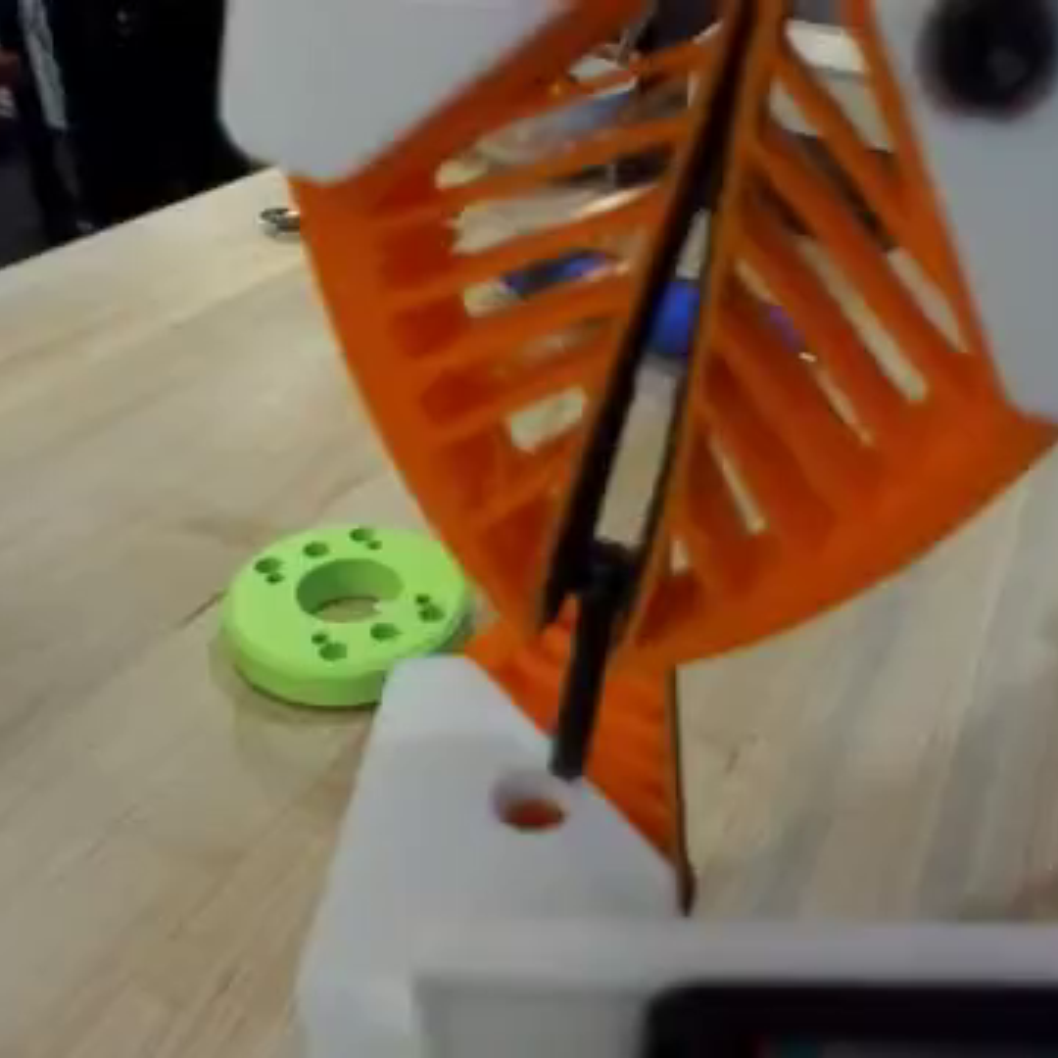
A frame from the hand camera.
Looking at the green disc, how wide is it?
1. 1.8 in 2. 3.4 in 3. 12.0 in 4. 6.4 in
2

